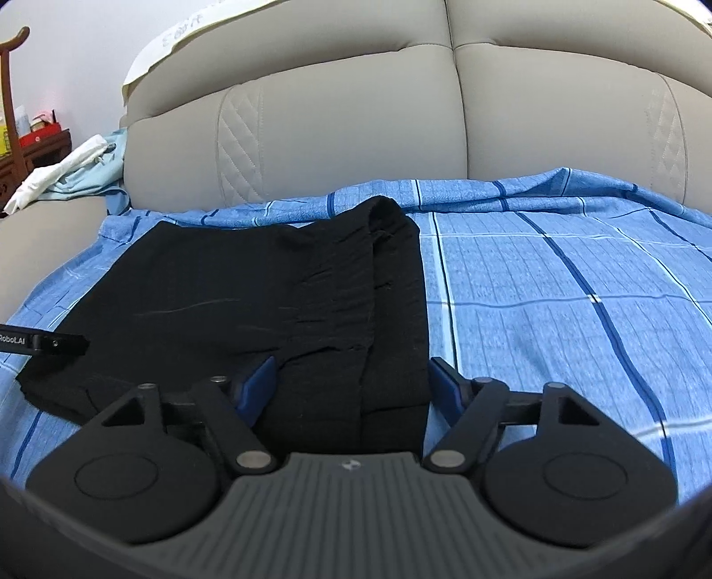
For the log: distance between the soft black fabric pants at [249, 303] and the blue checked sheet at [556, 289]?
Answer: 20.4 centimeters
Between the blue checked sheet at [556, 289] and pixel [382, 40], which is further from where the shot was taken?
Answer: pixel [382, 40]
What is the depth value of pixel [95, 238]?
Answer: 47.9 centimeters
